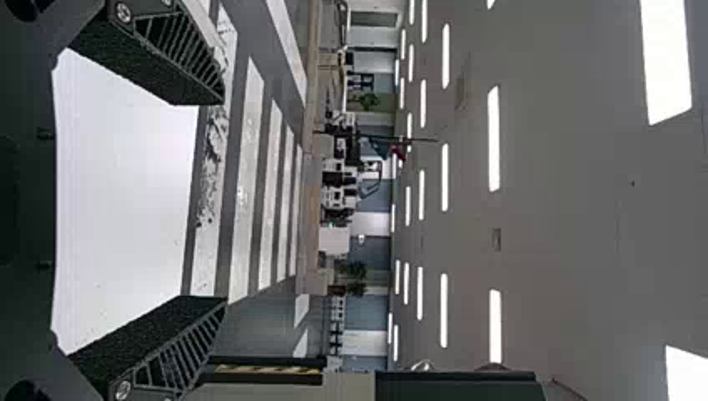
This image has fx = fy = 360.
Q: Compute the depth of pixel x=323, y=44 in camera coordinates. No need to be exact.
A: approximately 26 ft
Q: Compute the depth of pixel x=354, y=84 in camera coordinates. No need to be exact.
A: approximately 42 ft
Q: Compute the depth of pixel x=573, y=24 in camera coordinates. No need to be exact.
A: approximately 9 ft
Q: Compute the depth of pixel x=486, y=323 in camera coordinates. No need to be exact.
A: approximately 14 ft
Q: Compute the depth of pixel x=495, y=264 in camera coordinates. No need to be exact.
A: approximately 14 ft
